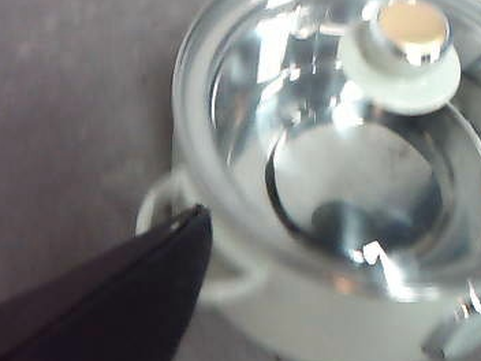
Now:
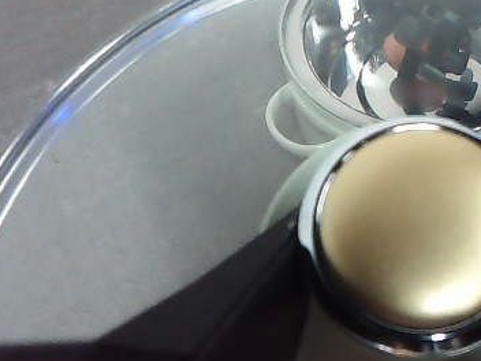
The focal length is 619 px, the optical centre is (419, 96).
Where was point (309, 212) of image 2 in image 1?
moved
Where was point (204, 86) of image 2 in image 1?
[33, 127]
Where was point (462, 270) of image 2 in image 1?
moved
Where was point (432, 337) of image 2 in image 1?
moved
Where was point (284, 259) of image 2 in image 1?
on the gripper
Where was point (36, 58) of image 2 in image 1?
out of view
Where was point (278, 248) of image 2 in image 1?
on the gripper
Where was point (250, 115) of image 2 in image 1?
[97, 181]
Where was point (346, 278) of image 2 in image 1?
moved
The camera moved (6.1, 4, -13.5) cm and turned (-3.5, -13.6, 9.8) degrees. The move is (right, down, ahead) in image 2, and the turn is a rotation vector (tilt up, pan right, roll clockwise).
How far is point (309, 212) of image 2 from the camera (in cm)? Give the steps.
Same point in image 1: it moved, so can't triangulate
Depth by eye ≈ 11.2 cm
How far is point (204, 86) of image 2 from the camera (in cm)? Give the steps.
Same point in image 1: (33, 127)
Lens distortion: small
Without the rotation = (33, 127) rotated by (3.5, 13.6, -9.8) degrees = (220, 134)
Disparity in y = 134 - 86 = 48 px
Pixels from centre = 134 - 96 = 38 px
Depth = (focal length * move down - pixels from centre * move ahead) / disparity = (619 * 4 - 38 * (-13.5)) / 48 = (2476 - (-513)) / 48 = 2989 / 48 = 62.3 cm
